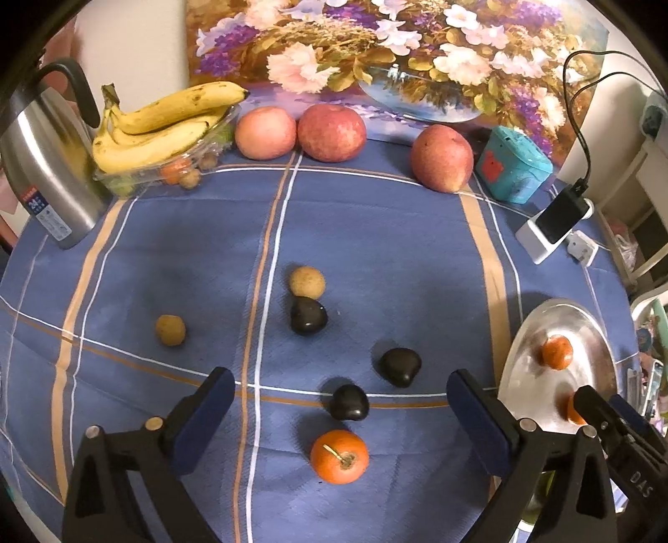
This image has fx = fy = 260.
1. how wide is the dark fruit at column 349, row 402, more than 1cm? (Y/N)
Y
